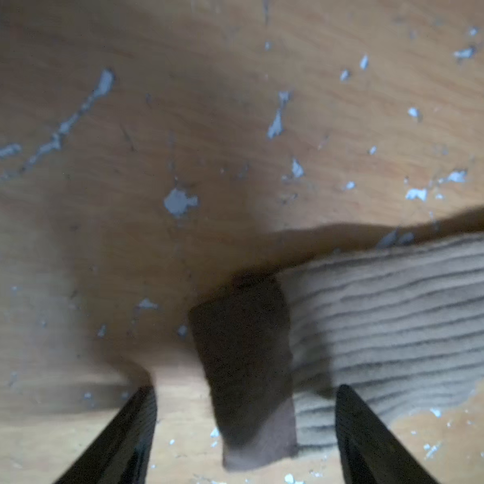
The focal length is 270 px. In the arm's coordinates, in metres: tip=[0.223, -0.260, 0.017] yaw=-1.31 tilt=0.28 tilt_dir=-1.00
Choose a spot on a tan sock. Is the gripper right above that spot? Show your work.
Tan sock: at (429, 319)
Where the gripper would land: (231, 383)
Gap right in the picture ≈ 0.083 m
Gap up in the picture ≈ 0.012 m
Picture right, in the arm's axes = (cos(yaw), sin(yaw)) = (cos(-1.31), sin(-1.31)) = (0.258, -0.966)
Picture up, in the arm's axes = (-sin(yaw), cos(yaw)) = (0.966, 0.258)
Move = gap right × picture right + gap up × picture up = 0.083 × (0.258, -0.966) + 0.012 × (0.966, 0.258) = (0.033, -0.077) m
New position = tip + move = (0.223, -0.260) + (0.033, -0.077) = (0.256, -0.337) m
Distance to move = √(0.033² + (-0.077)²) = 0.084 m
Lined up (within 0.02 m)? 0.084 ≥ 0.02, so no
